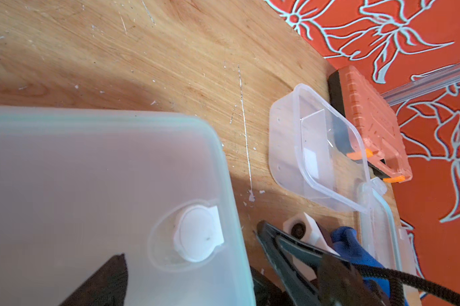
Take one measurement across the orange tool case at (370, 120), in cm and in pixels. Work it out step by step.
Real size ≈ 30.3 cm
Edges: (338, 70), (408, 180)
Size in the image = √((408 - 338)² + (180 - 70)²) = 130 px
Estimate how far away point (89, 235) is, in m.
0.154
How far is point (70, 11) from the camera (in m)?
0.188
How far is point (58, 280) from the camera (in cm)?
13.8
